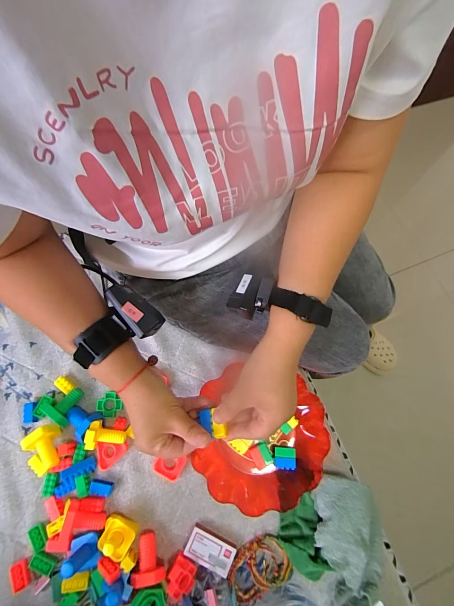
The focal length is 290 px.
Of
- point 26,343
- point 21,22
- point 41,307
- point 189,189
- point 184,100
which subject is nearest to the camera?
point 21,22

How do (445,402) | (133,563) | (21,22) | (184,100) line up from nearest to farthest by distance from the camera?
(21,22), (184,100), (133,563), (445,402)

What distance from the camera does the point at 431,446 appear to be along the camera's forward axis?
108.5 centimetres

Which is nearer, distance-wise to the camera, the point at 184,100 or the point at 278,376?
the point at 184,100

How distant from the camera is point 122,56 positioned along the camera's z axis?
0.145 m

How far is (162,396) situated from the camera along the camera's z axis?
1.105 ft

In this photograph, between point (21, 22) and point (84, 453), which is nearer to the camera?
point (21, 22)

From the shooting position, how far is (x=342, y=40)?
0.507 feet

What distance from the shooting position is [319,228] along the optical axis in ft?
0.974

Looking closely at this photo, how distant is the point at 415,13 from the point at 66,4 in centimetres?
18.6

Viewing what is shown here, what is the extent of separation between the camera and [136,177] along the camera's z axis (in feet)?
0.587

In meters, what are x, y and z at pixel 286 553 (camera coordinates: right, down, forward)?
(0.086, 0.364, 0.426)

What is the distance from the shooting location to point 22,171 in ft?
0.499

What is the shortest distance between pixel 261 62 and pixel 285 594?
1.995 ft

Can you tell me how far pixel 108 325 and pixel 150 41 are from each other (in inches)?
10.07

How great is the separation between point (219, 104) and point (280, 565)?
22.28 inches

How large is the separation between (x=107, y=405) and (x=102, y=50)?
1.525 feet

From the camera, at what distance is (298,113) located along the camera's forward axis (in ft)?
0.597

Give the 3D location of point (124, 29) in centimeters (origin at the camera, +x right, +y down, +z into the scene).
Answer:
(-4.8, -12.9, 13.8)

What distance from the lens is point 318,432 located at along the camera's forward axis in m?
0.467

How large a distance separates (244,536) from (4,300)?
1.503 feet

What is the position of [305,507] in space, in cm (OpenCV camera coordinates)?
(12.0, 31.3, 44.9)

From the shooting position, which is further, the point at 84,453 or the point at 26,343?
the point at 26,343
